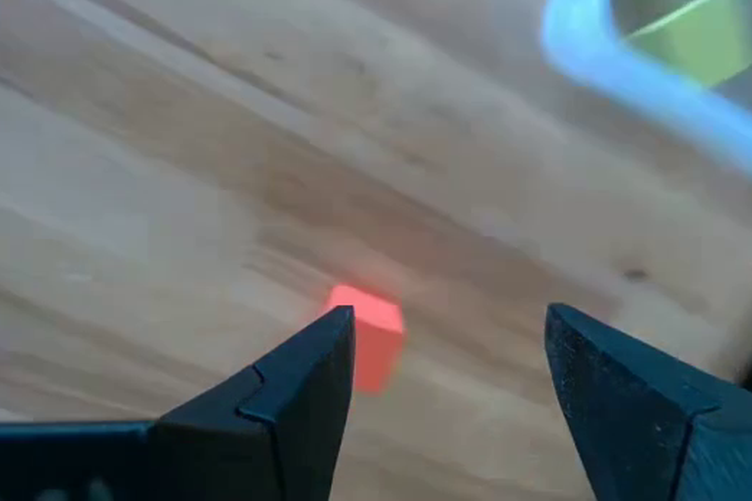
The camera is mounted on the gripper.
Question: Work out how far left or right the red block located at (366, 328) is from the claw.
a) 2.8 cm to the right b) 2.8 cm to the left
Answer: b)

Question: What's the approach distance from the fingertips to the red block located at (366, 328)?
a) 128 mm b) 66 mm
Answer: b)

